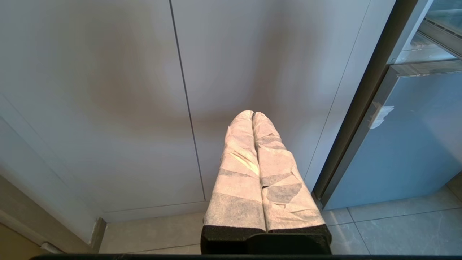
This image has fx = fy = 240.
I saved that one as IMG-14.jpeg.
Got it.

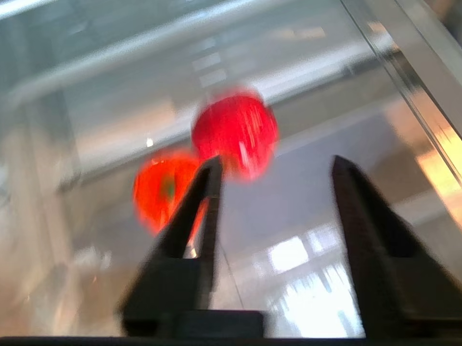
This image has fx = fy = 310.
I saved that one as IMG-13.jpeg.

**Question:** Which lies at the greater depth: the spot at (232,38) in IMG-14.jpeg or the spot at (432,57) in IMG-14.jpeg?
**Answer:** spot at (432,57) in IMG-14.jpeg

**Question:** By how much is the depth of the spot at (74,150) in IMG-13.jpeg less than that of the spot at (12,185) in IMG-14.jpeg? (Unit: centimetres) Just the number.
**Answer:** 29.1

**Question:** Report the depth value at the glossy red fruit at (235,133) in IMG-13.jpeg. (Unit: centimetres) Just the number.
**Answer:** 27.8

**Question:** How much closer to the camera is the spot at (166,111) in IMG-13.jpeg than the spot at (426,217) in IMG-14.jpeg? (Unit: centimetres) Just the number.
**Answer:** 78.9

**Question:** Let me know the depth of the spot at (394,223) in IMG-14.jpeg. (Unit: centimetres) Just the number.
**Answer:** 115.6

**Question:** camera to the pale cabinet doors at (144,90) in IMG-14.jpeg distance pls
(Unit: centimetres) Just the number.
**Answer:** 64.2

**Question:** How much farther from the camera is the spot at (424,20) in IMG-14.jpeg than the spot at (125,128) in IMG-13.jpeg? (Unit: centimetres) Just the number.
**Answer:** 23.8

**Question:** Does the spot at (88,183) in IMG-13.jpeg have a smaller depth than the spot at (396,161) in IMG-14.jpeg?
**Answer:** Yes.

